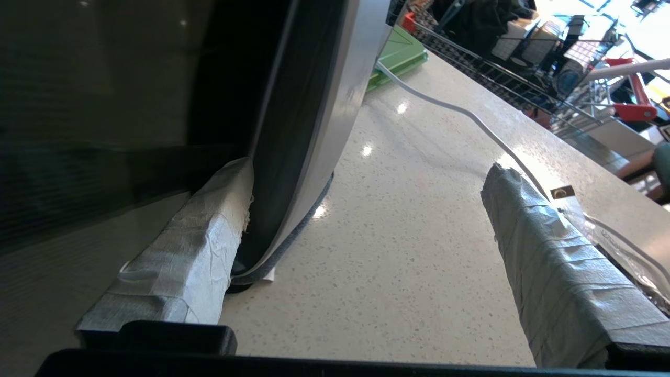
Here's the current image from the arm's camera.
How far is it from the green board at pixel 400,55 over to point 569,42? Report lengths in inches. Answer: 27.5 in
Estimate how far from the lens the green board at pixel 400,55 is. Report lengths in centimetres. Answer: 56.3 cm
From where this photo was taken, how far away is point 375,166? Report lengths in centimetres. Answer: 41.7 cm
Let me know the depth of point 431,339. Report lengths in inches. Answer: 11.9 in
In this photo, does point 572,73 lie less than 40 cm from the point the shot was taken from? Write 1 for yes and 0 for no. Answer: 0
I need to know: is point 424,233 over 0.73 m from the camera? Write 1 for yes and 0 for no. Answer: 0
